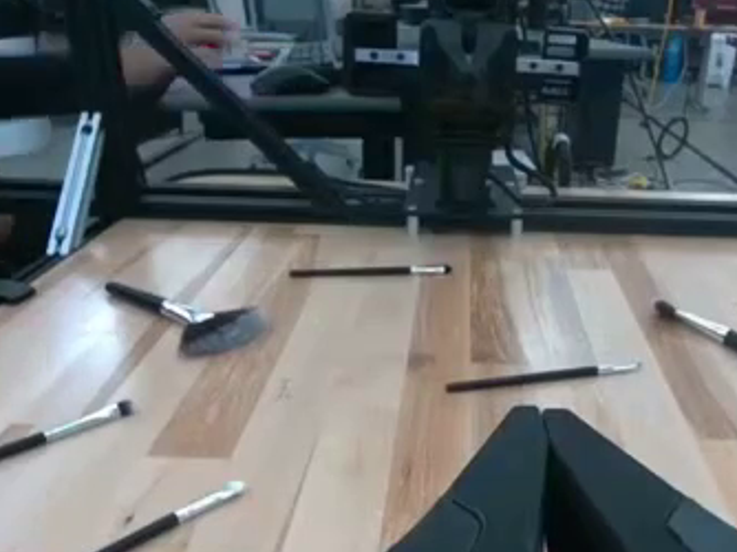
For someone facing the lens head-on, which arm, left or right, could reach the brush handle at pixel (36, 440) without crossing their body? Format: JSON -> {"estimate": "right"}
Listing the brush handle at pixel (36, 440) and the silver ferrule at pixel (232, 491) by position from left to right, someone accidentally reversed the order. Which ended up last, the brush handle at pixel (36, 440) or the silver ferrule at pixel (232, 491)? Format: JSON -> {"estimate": "the brush handle"}
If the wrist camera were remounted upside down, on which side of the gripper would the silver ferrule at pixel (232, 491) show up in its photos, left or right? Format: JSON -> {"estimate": "right"}
